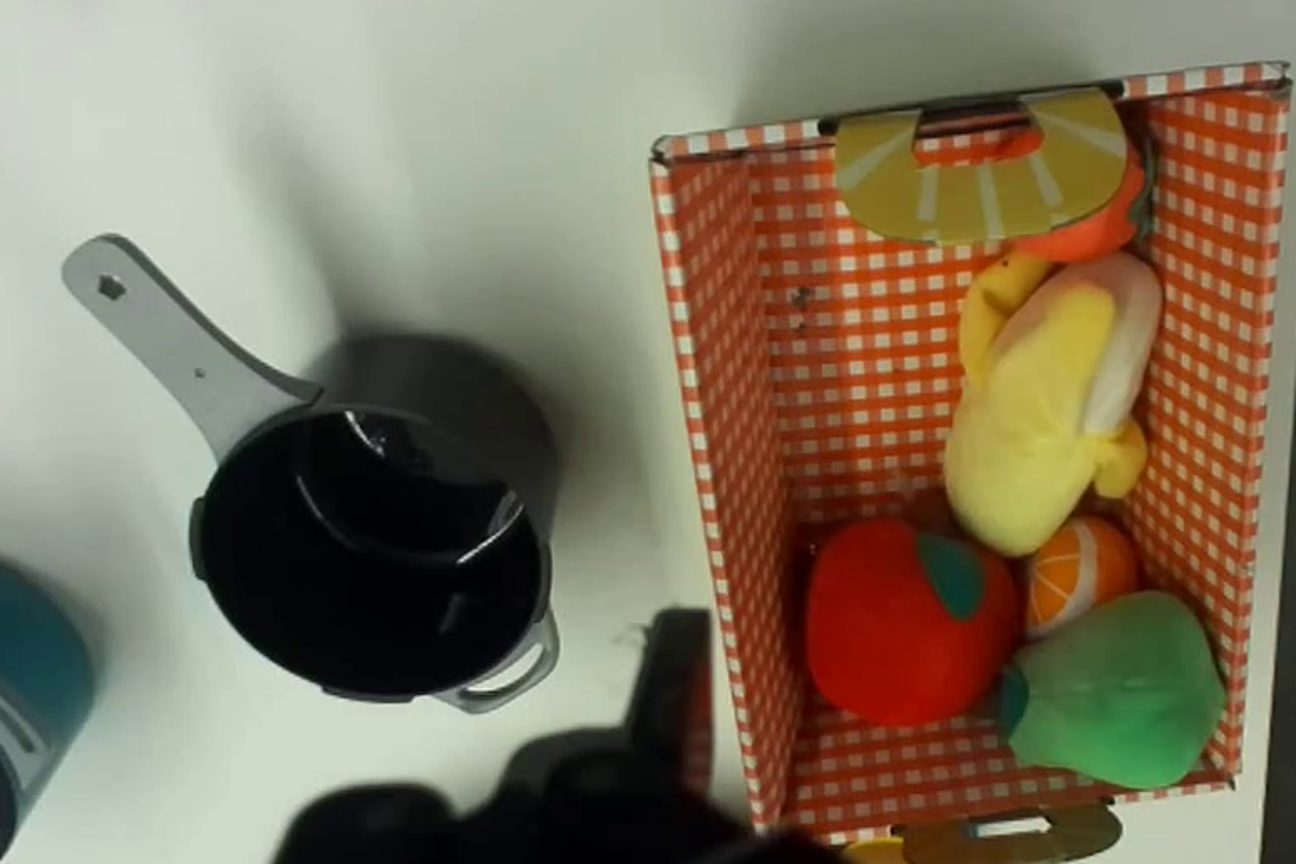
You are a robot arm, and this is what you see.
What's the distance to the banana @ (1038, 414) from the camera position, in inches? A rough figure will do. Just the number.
16

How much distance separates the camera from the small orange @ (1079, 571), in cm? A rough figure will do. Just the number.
47

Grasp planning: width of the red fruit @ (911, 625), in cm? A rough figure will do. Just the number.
8

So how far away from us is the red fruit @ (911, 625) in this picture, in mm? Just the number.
438

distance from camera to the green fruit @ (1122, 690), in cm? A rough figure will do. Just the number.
42

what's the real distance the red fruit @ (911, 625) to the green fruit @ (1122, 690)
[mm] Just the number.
75

